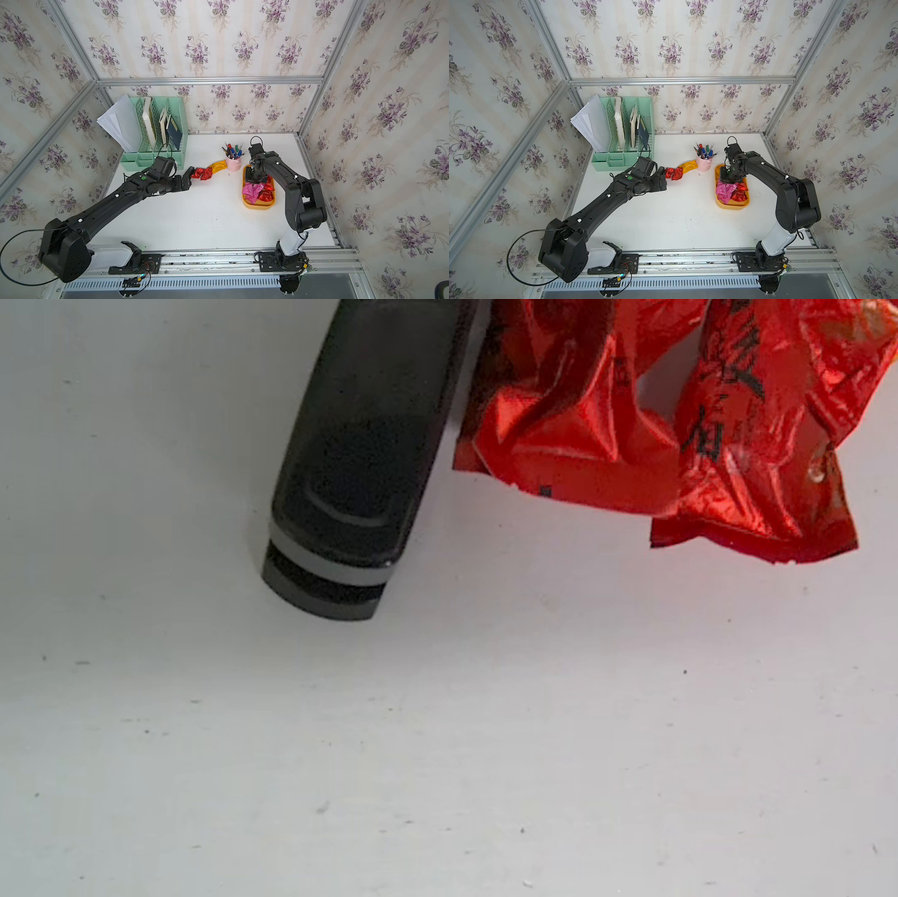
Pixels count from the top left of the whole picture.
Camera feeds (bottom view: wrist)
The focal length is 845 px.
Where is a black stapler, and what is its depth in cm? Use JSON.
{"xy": [382, 382], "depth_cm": 17.8}
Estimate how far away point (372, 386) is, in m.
0.177
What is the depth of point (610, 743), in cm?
23.6
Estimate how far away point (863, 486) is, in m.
0.265
